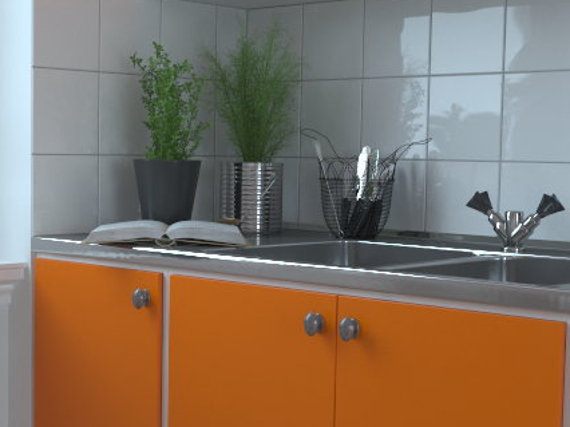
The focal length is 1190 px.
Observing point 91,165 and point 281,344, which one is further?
point 91,165

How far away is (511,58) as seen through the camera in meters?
2.53

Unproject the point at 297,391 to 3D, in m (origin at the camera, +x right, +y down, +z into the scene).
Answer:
(0.02, 0.31, 2.05)

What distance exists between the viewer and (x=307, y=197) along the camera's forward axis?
2907 mm

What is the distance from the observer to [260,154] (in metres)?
2.78

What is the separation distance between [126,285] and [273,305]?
1.29 ft

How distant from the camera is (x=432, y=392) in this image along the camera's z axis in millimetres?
1866

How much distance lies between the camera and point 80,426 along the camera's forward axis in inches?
96.5

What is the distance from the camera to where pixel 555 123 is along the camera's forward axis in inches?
97.0

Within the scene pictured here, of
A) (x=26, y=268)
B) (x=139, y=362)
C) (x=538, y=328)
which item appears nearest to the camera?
(x=538, y=328)

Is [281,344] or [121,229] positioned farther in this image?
[121,229]

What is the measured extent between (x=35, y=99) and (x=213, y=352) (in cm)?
73

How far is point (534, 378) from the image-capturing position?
68.8 inches

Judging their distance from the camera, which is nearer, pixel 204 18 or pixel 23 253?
pixel 23 253

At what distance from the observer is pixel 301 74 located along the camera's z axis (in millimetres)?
2912

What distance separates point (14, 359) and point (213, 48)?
908 mm

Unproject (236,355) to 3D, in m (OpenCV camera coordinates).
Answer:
(-0.09, 0.26, 2.15)

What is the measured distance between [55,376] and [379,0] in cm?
112

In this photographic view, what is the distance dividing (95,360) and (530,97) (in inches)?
41.4

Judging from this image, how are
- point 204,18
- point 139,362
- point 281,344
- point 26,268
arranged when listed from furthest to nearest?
point 204,18
point 26,268
point 139,362
point 281,344

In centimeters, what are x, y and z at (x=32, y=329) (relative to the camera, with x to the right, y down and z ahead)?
(-55, 25, 256)

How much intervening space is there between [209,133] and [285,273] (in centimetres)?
94

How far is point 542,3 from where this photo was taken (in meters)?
2.48
